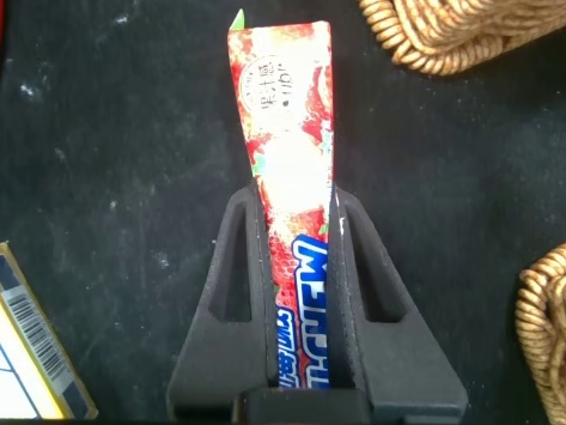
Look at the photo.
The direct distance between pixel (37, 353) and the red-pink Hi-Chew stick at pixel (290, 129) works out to 3.6 inches.
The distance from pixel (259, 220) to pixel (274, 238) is 0.3 inches.
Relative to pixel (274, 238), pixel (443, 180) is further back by 0.9 inches.
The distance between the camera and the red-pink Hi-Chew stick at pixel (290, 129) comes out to 4.1 inches.
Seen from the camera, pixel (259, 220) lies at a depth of 4.1 inches.
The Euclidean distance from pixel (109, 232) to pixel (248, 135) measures 2.0 inches.
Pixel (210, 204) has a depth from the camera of 4.7 inches.
